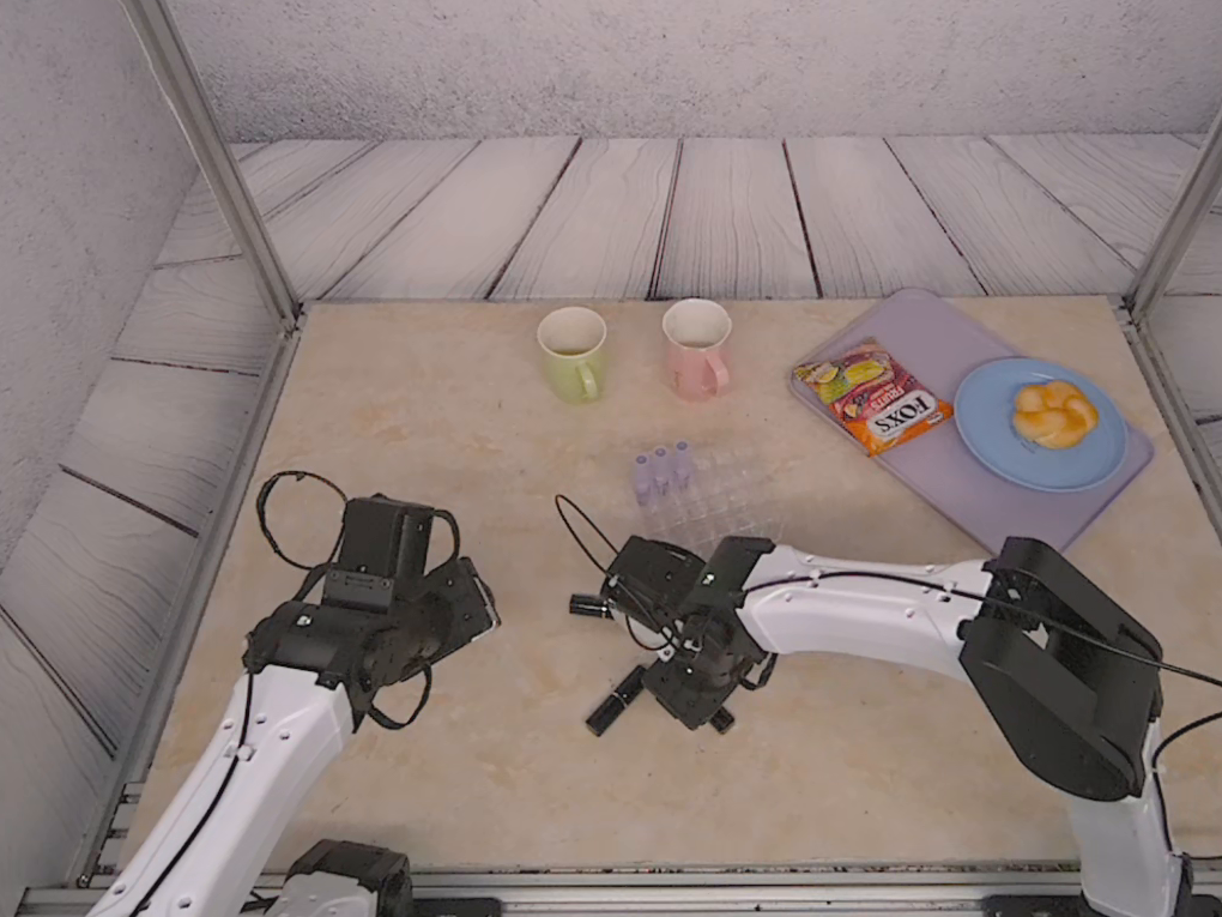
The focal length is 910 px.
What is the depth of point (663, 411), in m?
1.124
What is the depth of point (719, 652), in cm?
65.4
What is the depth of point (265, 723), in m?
0.514
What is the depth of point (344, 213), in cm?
116.4
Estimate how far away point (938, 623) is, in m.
0.524
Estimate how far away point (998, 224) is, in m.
1.182
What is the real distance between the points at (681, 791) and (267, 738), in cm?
44.1
